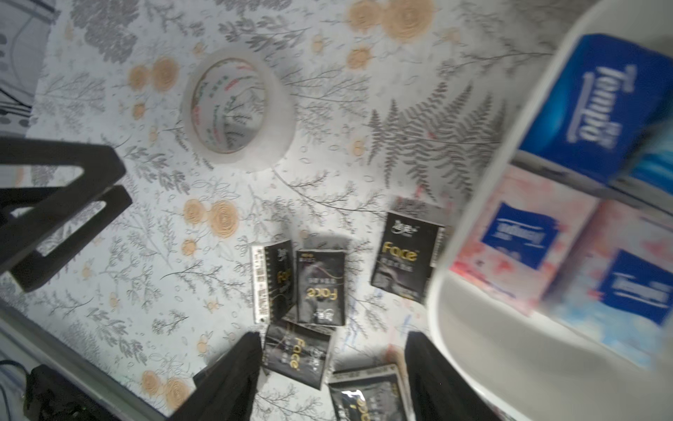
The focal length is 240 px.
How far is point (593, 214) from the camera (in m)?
0.134
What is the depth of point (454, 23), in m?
0.209
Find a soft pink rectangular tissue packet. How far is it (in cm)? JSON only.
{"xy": [517, 284], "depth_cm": 14.0}
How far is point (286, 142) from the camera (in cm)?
23.4
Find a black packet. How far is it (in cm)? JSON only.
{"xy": [321, 300], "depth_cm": 21.2}
